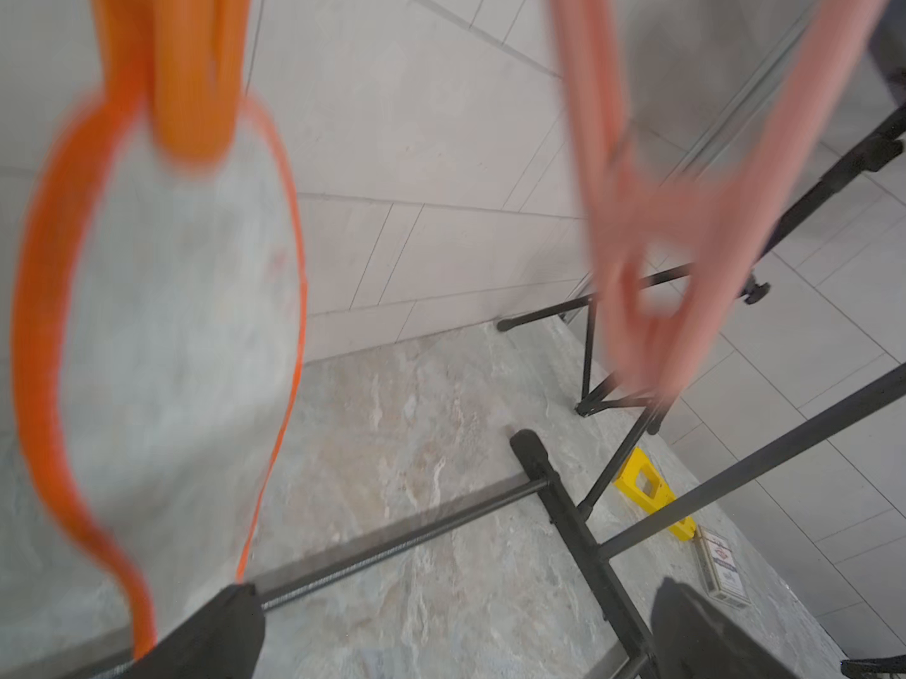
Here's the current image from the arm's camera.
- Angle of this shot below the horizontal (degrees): 36
